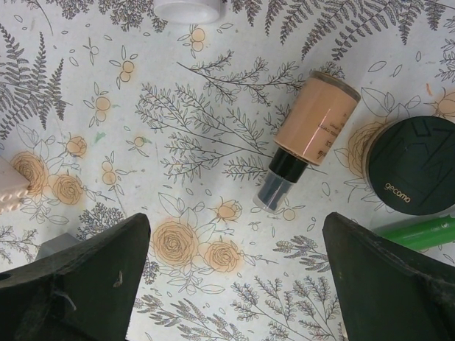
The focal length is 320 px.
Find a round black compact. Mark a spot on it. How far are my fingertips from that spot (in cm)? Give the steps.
Where the fingertips would meet: at (236, 219), depth ≈ 14.9 cm
Round black compact: at (420, 161), depth ≈ 19.5 cm
Ahead = object depth - fingertip depth = 19.5 - 14.9 = 4.6 cm
Right of the fingertips ≈ 11.3 cm
Down from the fingertips ≈ -3.0 cm
Distance = √(ahead² + right² + down²) = √(4.6² + 11.3² + (-3.0)²) = 12.6 cm
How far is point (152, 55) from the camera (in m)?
0.24
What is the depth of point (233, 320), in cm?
26.7
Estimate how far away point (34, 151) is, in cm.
27.7
